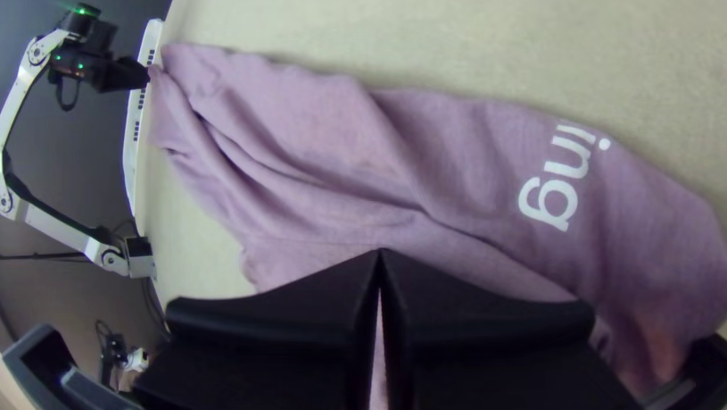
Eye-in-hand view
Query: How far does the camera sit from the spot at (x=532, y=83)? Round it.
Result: 9 centimetres.
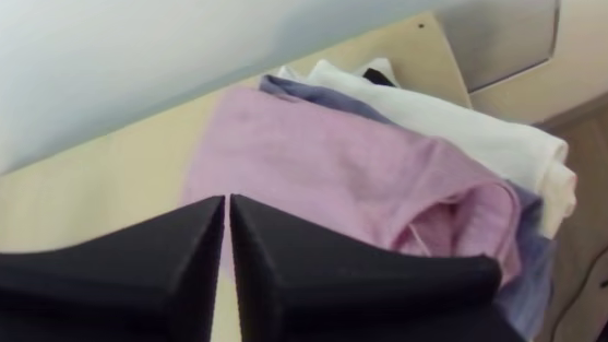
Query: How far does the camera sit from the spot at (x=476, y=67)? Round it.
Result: 68 centimetres.
